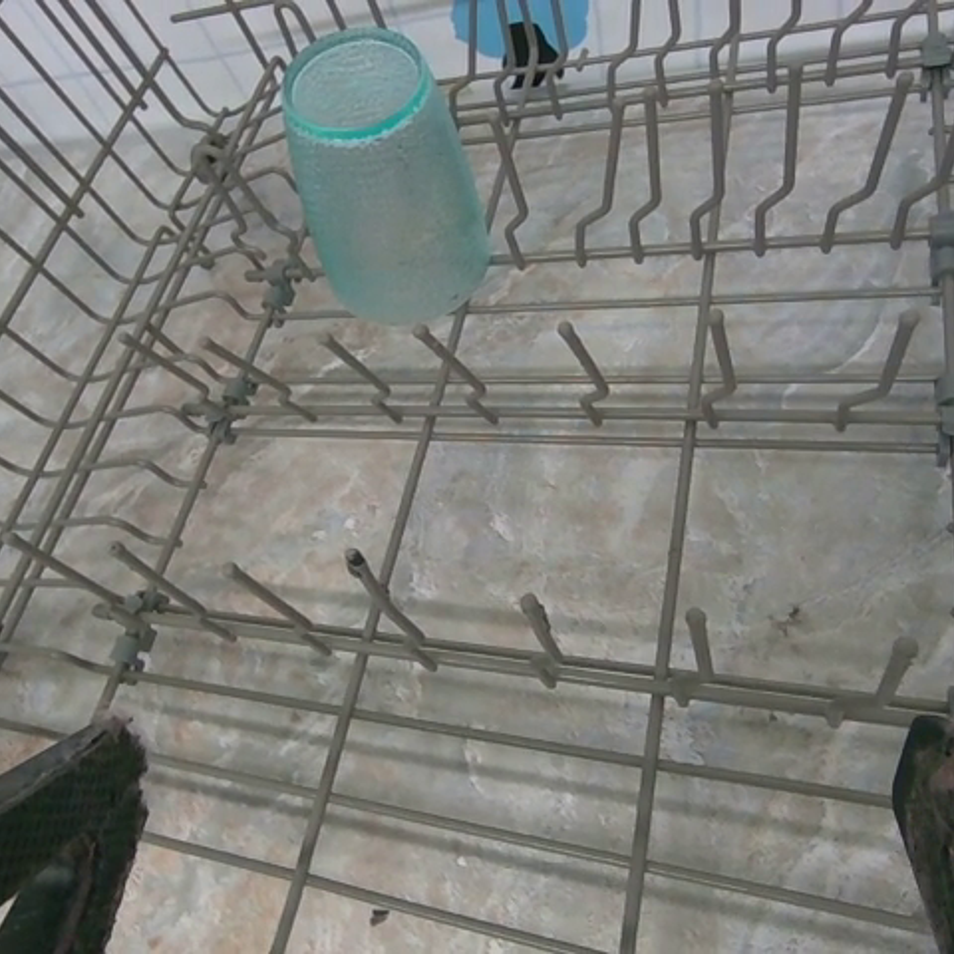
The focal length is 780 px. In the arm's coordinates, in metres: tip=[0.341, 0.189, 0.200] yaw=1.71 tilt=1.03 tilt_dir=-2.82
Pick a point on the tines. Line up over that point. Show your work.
Tines: pixel (543, 633)
Going straight down, the gripper lands at: (679, 877)
Offset right in the picture ≈ -0.039 m
Offset up in the picture ≈ 0.081 m
Picture right, in the arm's axes = (cos(yaw), sin(yaw)) = (cos(1.71), sin(1.71)) = (-0.139, 0.990)
Picture up, in the arm's axes = (-sin(yaw), cos(yaw)) = (-0.990, -0.139)
Move = offset right · picture right + offset up · picture up = -0.039 · (-0.139, 0.990) + 0.081 · (-0.990, -0.139) = (-0.075, -0.050) m
New position = tip + move = (0.341, 0.189) + (-0.075, -0.050) = (0.266, 0.139) m
Length of the move = √((-0.075)² + (-0.050)²) = 0.090 m
Lined up already (within 0.02 m)? 0.090 ≥ 0.02, so no
